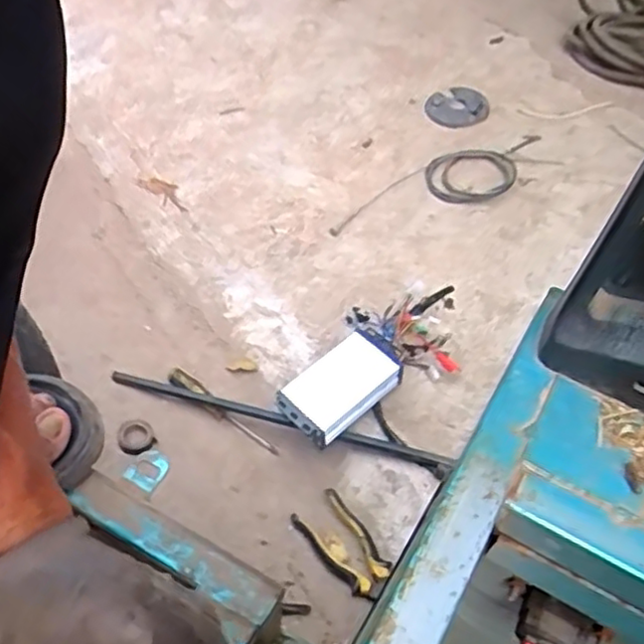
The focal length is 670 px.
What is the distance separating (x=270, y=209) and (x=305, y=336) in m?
0.292

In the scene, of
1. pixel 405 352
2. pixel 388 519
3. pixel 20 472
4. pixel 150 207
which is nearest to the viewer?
pixel 20 472

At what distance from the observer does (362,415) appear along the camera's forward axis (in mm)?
919

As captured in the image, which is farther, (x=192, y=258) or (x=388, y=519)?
(x=192, y=258)

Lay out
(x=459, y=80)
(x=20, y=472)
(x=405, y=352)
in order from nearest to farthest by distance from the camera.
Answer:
(x=20, y=472), (x=405, y=352), (x=459, y=80)

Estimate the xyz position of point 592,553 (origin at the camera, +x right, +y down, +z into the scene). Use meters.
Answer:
(0.095, 0.082, 0.240)

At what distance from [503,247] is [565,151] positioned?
0.262m

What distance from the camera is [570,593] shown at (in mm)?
260

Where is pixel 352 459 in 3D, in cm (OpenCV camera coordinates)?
(4.0, 18.7, 90.1)

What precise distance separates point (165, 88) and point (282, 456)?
88.0cm

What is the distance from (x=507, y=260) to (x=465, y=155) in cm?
26.0

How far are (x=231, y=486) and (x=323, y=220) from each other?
1.657 ft

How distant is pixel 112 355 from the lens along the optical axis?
100.9 centimetres

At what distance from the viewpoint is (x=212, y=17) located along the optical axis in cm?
150.9

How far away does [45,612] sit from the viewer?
306mm

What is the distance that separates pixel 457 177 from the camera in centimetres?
122.3

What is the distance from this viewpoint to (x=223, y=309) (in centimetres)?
106.7

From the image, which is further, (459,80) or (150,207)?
(459,80)

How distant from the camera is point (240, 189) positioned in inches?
48.57

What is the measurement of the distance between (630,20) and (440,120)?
1.863 feet

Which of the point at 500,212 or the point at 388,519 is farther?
the point at 500,212

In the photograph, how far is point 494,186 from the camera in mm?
1206

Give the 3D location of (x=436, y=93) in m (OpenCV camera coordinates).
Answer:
(0.212, -0.428, 1.321)
